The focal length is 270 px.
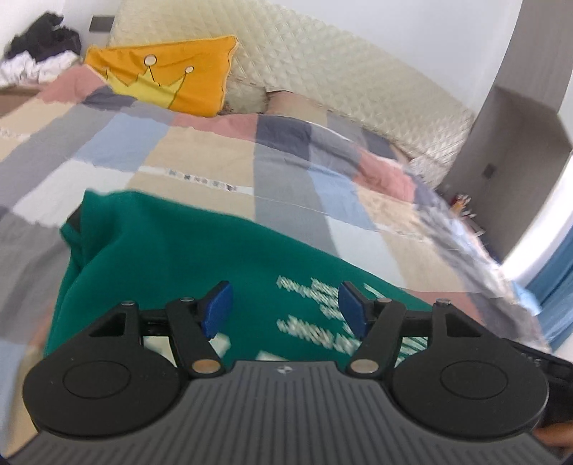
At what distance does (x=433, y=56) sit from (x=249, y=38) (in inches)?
34.83

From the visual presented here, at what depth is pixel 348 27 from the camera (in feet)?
3.061

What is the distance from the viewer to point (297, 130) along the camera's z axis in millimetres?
817

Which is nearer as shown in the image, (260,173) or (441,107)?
(260,173)

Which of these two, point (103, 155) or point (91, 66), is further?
point (91, 66)

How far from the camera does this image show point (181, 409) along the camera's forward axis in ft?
0.149

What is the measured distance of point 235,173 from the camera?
0.610 metres

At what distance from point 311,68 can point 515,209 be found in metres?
1.361

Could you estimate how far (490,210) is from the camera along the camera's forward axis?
1.360m

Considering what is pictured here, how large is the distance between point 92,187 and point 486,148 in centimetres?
181.5

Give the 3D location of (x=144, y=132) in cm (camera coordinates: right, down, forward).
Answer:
(-36.0, -23.9, 59.7)

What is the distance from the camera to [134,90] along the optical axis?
73.6 centimetres

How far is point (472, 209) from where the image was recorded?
4.858 ft

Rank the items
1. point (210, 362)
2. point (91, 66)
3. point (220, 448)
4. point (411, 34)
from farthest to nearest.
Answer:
point (411, 34)
point (91, 66)
point (210, 362)
point (220, 448)

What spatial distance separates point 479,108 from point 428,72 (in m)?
0.420

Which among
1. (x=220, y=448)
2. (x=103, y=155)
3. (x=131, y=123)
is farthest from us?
(x=131, y=123)

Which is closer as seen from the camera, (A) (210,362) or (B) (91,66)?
(A) (210,362)

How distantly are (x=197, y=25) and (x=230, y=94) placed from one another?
0.350m

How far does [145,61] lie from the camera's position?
2.562 ft

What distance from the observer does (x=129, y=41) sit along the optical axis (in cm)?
82.1

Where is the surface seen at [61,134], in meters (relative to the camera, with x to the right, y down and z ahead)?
(-0.533, -0.218, 0.451)

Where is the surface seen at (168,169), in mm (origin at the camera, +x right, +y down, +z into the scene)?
(-244, -119, 523)

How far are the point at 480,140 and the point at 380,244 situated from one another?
121.6cm
